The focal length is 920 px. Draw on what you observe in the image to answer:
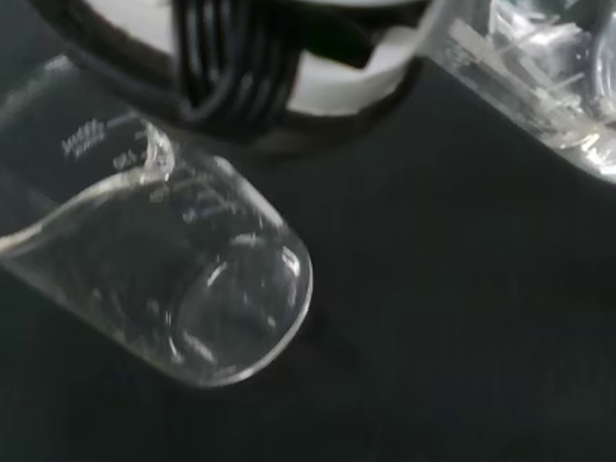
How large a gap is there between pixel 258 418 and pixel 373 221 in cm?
7.5

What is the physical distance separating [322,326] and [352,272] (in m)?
0.021

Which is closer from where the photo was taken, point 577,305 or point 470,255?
point 577,305

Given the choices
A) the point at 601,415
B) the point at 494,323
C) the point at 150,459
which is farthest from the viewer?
the point at 150,459

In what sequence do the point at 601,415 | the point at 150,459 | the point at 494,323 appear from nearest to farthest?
the point at 601,415
the point at 494,323
the point at 150,459

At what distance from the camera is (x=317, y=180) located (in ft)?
1.092

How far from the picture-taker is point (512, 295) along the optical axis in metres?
0.268

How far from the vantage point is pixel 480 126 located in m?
0.310

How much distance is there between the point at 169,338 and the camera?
31.7cm

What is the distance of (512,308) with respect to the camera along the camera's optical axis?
10.46 inches

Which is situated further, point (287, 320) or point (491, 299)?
point (287, 320)

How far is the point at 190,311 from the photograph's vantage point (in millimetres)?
319

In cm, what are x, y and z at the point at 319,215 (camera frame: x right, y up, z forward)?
(0.4, 0.6, 32.4)

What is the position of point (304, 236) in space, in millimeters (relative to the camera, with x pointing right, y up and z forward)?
(-1, -2, 321)

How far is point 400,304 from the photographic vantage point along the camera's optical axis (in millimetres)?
286

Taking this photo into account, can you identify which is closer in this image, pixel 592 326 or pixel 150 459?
pixel 592 326

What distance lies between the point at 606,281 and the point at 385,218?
0.260ft

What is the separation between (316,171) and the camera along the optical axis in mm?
335

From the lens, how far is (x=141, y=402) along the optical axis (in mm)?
316

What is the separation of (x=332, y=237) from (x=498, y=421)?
0.092 metres

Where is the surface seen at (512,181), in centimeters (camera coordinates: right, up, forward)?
(6.5, 1.6, 29.0)

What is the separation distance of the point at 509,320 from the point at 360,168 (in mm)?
88

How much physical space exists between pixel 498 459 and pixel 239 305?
10.9cm
